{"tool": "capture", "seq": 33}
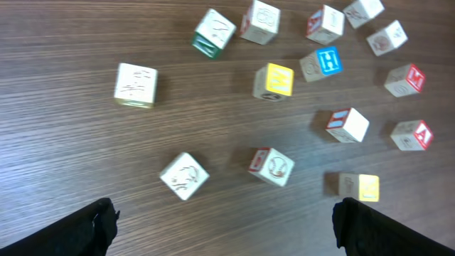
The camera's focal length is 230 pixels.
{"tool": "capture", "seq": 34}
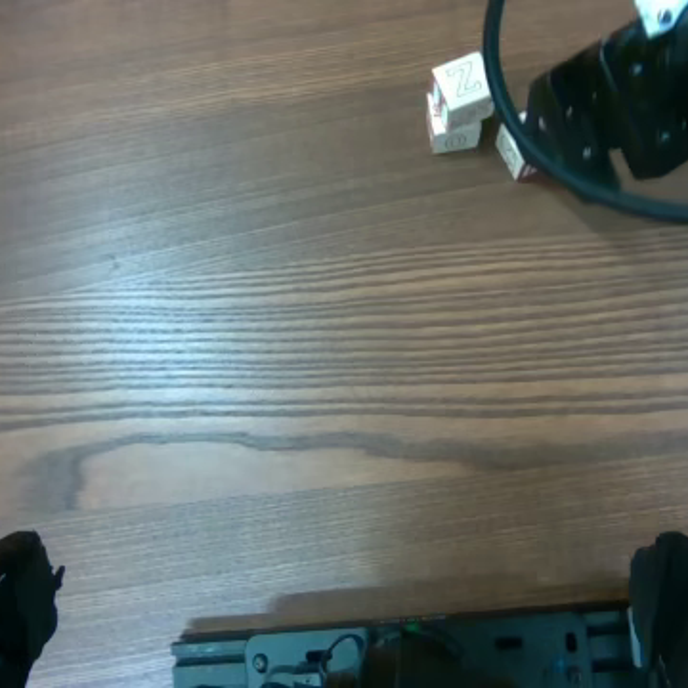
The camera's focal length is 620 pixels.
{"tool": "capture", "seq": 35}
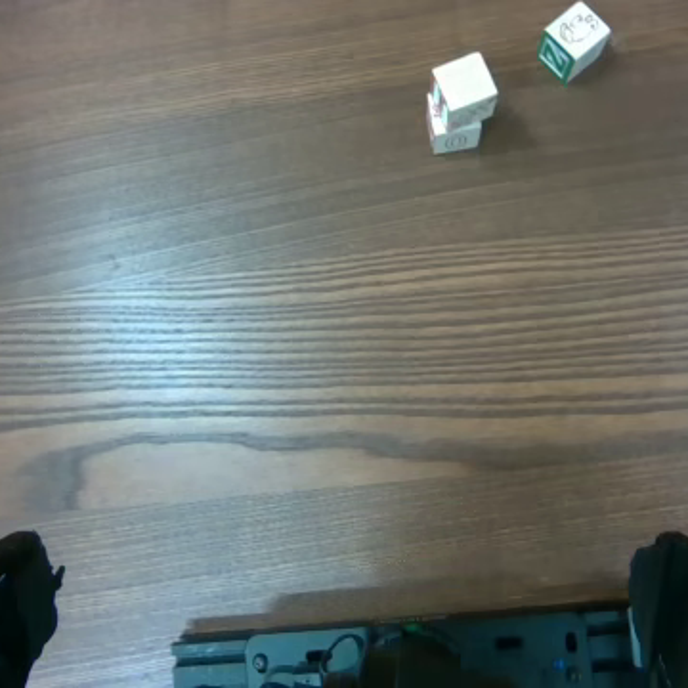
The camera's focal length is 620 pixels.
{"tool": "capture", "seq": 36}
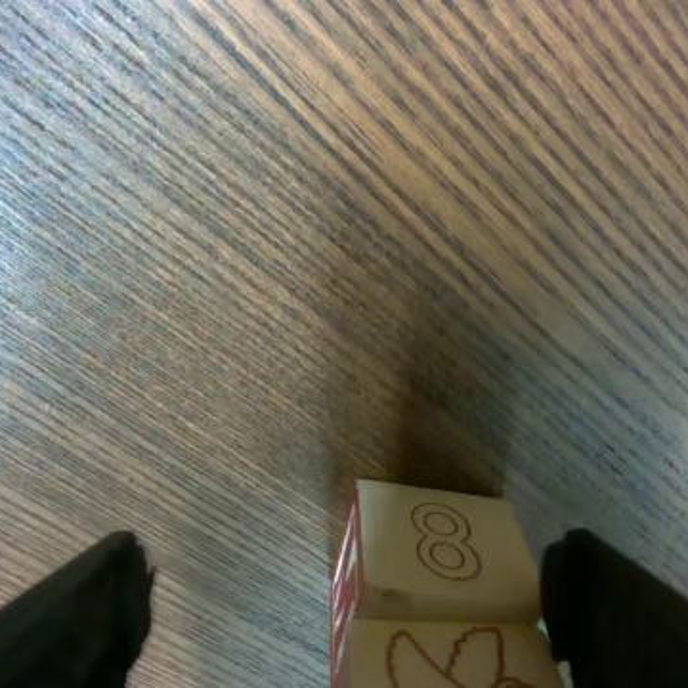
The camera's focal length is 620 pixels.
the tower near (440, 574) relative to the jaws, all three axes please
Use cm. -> right: 1.5, down: 0.6 and forward: 0.4
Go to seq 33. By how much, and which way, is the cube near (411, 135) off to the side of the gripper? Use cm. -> right: 24.0
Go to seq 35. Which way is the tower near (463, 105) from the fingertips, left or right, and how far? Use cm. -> right: 6.3
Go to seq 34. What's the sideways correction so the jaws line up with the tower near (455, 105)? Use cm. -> right: 5.9
